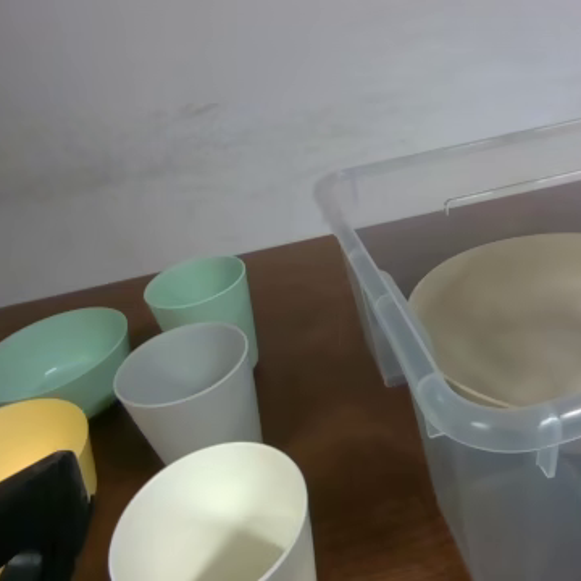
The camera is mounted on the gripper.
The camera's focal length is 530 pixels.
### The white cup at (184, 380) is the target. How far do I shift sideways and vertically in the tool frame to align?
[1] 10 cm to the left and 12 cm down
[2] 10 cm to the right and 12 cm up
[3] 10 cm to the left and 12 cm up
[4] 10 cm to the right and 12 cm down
1

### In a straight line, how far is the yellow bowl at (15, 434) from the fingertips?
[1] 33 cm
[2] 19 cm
1

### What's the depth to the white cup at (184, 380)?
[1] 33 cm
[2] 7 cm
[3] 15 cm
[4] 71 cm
1

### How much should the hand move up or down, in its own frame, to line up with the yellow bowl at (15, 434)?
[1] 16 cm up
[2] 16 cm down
2

